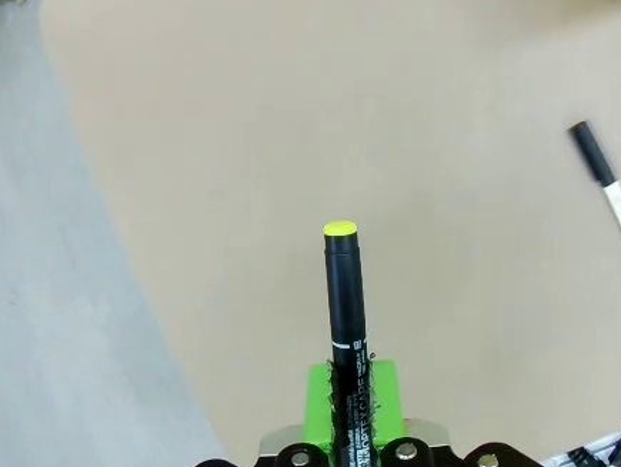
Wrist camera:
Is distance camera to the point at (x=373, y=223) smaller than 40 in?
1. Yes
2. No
1.
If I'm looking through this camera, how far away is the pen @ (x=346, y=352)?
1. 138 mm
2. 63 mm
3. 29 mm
1.
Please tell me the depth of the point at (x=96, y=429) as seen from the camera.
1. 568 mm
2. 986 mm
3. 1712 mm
3.
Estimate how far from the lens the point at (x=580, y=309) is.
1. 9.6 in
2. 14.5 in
2.
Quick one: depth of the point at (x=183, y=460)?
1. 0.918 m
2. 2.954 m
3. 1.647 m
3.
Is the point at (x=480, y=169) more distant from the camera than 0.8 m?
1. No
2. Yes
1.
